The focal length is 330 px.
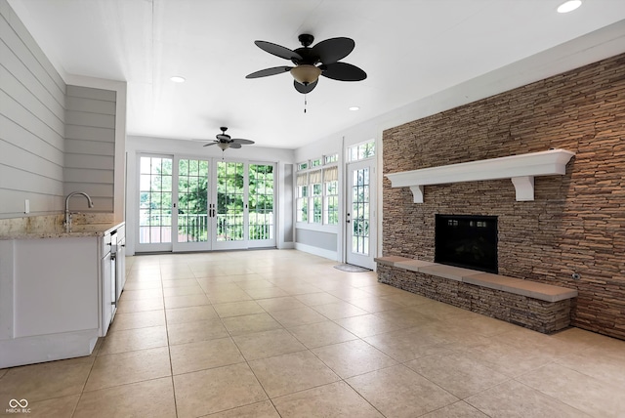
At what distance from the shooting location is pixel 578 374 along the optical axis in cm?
238

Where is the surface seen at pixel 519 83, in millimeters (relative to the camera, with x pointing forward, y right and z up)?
(3828, 2368, 1439)

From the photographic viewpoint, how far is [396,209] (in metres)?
5.56

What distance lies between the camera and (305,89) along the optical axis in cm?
362

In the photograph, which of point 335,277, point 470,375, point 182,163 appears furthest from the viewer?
point 182,163

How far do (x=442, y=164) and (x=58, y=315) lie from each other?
465cm

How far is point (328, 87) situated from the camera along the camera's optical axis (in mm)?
4656

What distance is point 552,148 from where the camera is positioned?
11.5ft

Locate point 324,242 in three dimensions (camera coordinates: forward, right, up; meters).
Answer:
(7.96, 0.29, -0.80)

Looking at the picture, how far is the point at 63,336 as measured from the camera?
2.58m

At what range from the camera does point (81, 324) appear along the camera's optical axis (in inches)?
103

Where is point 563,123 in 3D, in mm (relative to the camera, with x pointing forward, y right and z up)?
(3441, 2592, 881)

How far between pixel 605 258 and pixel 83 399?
14.2 feet

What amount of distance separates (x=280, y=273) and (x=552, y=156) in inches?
168

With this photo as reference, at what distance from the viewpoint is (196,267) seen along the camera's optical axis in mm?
6469

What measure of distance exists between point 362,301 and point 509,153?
2489 millimetres

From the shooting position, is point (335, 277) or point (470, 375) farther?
point (335, 277)

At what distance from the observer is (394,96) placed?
4.98 metres

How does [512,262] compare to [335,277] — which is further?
[335,277]

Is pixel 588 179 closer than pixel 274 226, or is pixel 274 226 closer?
pixel 588 179

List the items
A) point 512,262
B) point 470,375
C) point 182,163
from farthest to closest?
point 182,163 → point 512,262 → point 470,375

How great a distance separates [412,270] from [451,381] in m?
2.41

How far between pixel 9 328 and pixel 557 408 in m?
3.66
